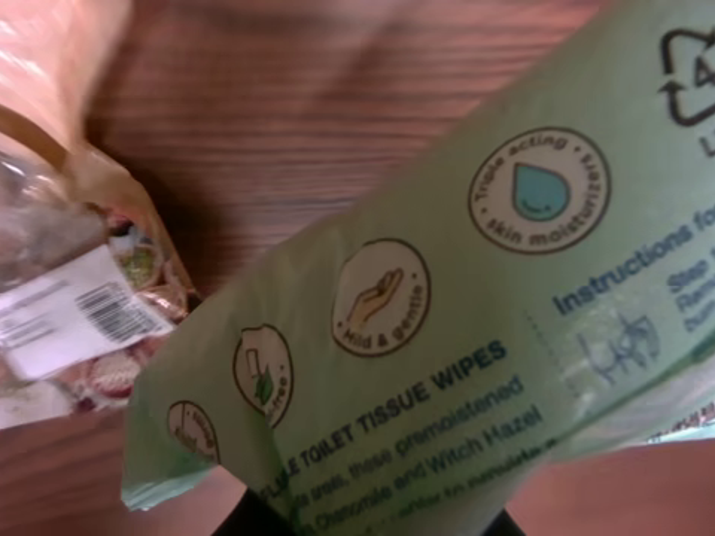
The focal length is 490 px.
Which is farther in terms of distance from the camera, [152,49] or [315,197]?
[315,197]

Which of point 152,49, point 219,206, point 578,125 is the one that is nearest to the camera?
point 578,125

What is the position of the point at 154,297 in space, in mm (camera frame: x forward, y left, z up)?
(172, 72, -10)

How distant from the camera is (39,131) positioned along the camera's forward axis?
16.9 centimetres

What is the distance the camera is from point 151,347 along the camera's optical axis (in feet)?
0.589

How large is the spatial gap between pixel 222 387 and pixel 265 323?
0.041ft

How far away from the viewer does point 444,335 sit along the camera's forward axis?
0.054 metres

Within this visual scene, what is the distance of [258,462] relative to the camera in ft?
0.209

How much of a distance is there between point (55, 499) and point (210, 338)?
242mm

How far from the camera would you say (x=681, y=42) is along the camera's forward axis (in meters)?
0.051

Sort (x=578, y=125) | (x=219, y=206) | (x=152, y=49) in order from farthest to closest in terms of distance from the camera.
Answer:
(x=219, y=206) → (x=152, y=49) → (x=578, y=125)

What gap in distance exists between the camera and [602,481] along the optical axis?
0.945ft

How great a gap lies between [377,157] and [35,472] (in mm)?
225

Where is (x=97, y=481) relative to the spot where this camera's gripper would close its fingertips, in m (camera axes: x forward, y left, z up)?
(0.148, 0.131, -0.074)

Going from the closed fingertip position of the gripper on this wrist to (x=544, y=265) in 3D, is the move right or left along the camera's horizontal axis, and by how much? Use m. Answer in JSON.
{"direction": "right", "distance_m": 0.020}

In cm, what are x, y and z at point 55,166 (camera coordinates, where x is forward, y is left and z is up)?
(17.2, 10.7, 3.6)

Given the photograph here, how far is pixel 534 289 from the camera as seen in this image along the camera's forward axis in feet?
0.168

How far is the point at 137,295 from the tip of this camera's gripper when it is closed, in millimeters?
110

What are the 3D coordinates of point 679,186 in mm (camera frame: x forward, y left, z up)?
(50, -34, 8)

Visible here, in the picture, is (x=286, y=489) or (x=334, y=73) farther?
(x=334, y=73)

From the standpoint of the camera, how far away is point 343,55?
0.552 ft

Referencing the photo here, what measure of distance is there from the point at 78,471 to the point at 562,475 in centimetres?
26.4

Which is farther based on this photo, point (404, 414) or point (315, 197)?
point (315, 197)

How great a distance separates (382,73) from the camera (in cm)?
17.2

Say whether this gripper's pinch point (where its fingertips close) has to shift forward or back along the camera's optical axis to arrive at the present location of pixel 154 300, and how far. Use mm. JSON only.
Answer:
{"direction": "forward", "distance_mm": 77}

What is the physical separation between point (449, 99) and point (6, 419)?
20.9cm
